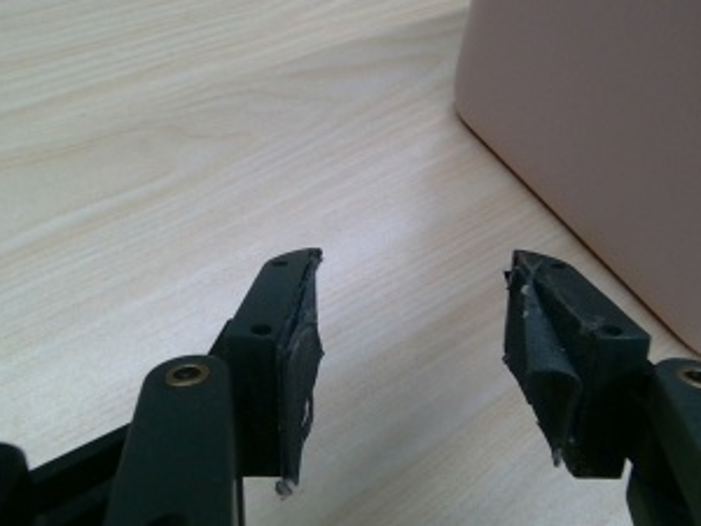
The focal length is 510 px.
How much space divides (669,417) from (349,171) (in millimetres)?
141

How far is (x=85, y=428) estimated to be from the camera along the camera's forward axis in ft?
0.44

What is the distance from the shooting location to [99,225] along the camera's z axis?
6.69 inches

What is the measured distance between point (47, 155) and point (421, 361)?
0.15m

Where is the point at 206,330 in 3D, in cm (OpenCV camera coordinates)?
(-4.2, 2.0, 15.1)

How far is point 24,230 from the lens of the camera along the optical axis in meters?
0.17

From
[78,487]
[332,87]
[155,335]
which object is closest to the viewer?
[78,487]

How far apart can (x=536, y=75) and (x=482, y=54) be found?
0.03 m

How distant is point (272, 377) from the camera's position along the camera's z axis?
7.5cm

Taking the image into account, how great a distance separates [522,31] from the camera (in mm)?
153

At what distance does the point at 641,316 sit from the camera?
15.7cm

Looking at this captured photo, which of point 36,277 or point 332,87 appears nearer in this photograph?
point 36,277

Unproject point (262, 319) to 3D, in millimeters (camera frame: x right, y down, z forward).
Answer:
(-13, 9, 79)

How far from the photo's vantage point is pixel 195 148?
19.0cm

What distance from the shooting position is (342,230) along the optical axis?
0.17m

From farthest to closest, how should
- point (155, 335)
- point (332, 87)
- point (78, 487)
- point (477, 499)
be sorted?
1. point (332, 87)
2. point (155, 335)
3. point (477, 499)
4. point (78, 487)

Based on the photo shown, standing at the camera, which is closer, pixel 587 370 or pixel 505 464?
pixel 587 370

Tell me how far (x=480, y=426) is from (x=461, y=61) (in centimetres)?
12.8

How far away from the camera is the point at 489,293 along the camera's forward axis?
0.526 feet

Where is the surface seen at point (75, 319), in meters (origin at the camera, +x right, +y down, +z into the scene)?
(-0.080, 0.017, 0.151)

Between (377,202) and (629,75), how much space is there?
0.280ft

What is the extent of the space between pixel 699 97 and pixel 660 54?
0.046ft
